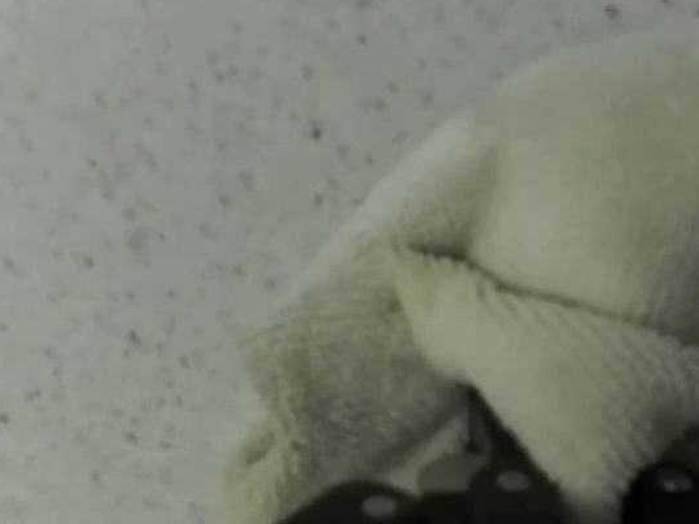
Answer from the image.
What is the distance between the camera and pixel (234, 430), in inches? 7.1
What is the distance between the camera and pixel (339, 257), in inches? 6.0
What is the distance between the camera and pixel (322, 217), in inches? 6.7
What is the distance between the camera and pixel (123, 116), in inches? 6.6
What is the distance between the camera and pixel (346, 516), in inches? 4.5
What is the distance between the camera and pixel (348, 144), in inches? 6.6
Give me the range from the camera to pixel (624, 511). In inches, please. 4.9
